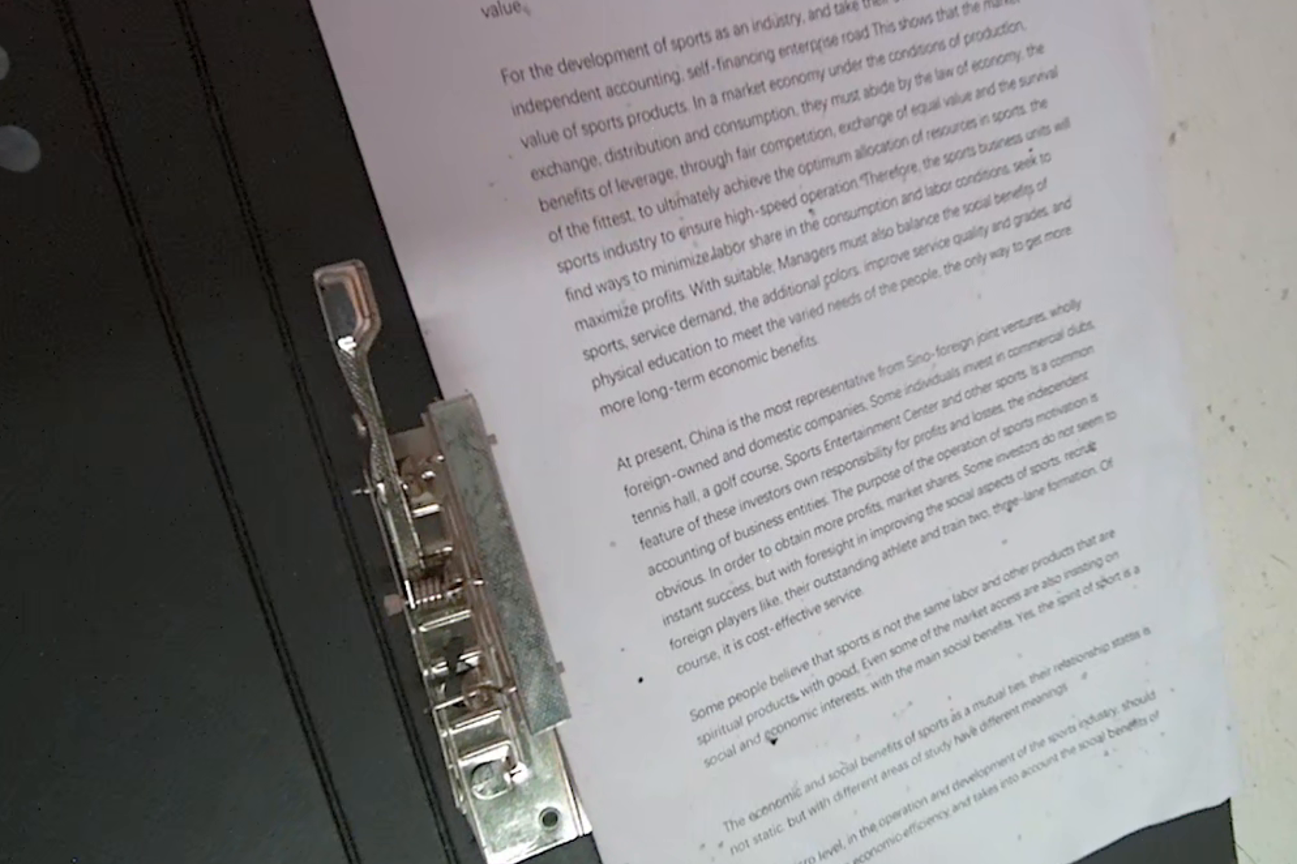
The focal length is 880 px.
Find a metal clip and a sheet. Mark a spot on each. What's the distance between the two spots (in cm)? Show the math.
Metal clip: pixel (462, 601), depth ≈ 20.1 cm
Sheet: pixel (732, 20), depth ≈ 20.9 cm
Offset across the image ≈ 14.3 cm
Depth offset = 20.9 - 20.1 = 0.8 cm
Total distance = √(offset across the image² + depth offset²) = √(14.3² + 0.8²) = 14.3 cm
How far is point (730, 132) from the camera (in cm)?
21.2
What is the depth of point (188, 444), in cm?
18.2
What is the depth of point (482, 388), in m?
0.200
